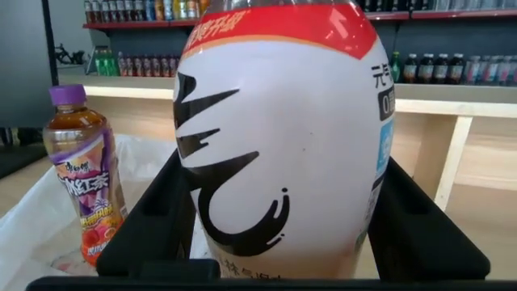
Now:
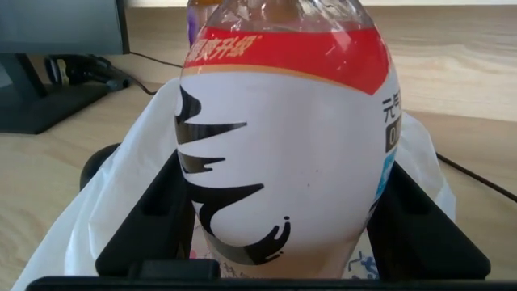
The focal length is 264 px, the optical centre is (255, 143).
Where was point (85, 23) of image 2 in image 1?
[29, 107]
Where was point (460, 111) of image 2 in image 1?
hidden
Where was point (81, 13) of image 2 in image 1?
[27, 100]
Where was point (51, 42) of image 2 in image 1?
[2, 118]
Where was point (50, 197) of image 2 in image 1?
out of view
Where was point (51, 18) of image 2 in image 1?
[3, 102]
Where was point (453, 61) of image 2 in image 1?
hidden
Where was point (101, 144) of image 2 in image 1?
hidden
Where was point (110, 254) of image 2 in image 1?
on the gripper
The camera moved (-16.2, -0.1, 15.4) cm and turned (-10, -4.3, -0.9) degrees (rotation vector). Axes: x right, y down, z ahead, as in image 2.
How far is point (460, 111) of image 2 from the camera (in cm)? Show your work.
Same point in image 1: hidden, so can't triangulate
Estimated depth ≈ 39.0 cm
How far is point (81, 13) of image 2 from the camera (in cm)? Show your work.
Same point in image 1: (27, 100)
Lens distortion: small
With the camera's turn undone = (27, 100) rotated by (10, 4.3, 0.9) degrees = (52, 52)
Disparity in y = 52 − 13 = 39 px
Pixels from centre = 52 − 143 = -91 px
Depth = (focal length × move down − pixels from centre × move ahead) ÷ disparity = (264 × (-0.1) − (-91) × 15.4) ÷ 39 = (-26.4 − (-1401.4)) ÷ 39 = 1375 ÷ 39 = 35.3 cm
